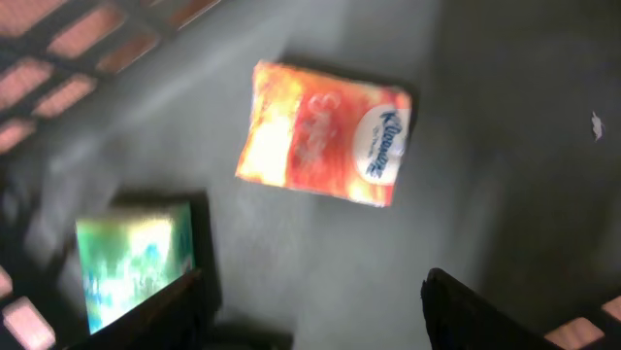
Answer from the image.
Q: If the robot clears objects from left to right in the image, which does it pick first, the green packet at pixel (134,239) or the orange packet at pixel (324,149)?
A: the green packet
Q: To wedge a folded napkin into the gap between the green packet at pixel (134,239) and the orange packet at pixel (324,149), which side of the green packet at pixel (134,239) should it go against, from the camera's view: right or left?
A: right
Q: Reading the image from its top edge downward, does the green packet at pixel (134,239) come after the orange packet at pixel (324,149)?
A: yes
